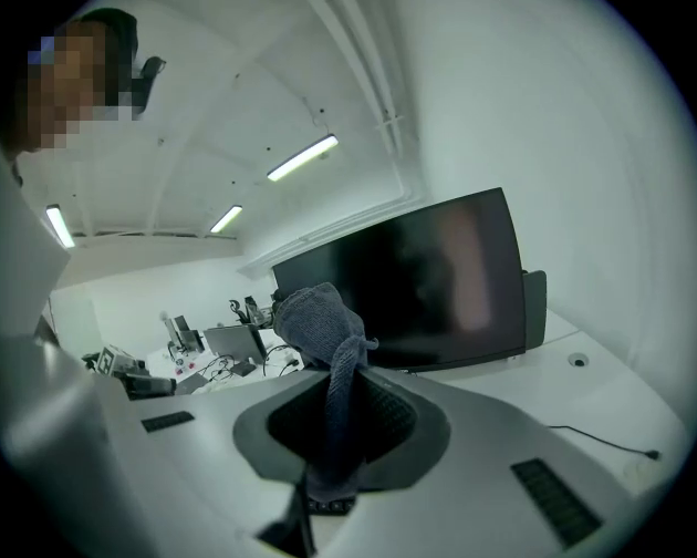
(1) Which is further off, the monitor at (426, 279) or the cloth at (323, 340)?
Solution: The monitor.
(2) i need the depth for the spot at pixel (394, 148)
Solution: 231.3cm.
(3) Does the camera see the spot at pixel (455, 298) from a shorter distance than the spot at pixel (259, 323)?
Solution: Yes.
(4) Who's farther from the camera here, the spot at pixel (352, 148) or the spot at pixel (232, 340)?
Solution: The spot at pixel (352, 148).
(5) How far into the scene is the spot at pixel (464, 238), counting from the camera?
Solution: 28.2cm.
